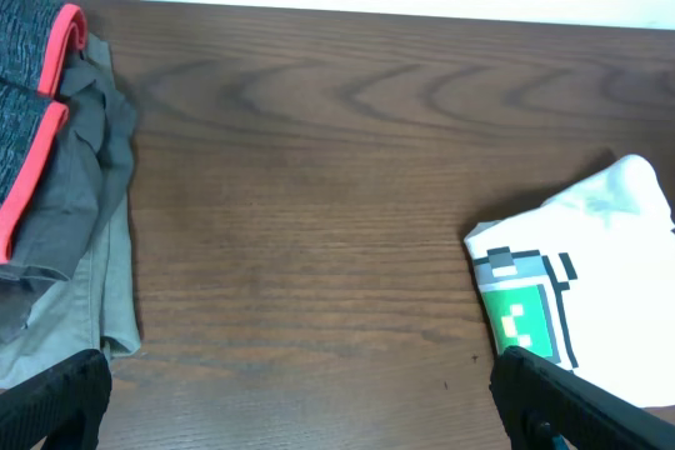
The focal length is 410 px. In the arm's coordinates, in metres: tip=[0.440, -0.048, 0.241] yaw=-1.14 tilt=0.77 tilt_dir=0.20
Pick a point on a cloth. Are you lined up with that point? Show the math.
Cloth: pixel (588, 279)
Spot straight below the gripper: (234, 351)
Offset right in the image ≈ 0.298 m
Offset up in the image ≈ 0.061 m
Image right, in the arm's axes = (cos(yaw), sin(yaw)) = (cos(-1.14), sin(-1.14)) = (0.418, -0.909)
Image up, in the arm's axes = (-sin(yaw), cos(yaw)) = (0.909, 0.418)
Move = offset right × image right + offset up × image up = 0.298 × (0.418, -0.909) + 0.061 × (0.909, 0.418) = (0.180, -0.245) m
Goal = tip + move = (0.440, -0.048) + (0.180, -0.245) = (0.620, -0.293) m
Length of the move = √(0.180² + (-0.245)²) = 0.304 m
Lined up (within 0.02 m)? 0.304 ≥ 0.02, so no
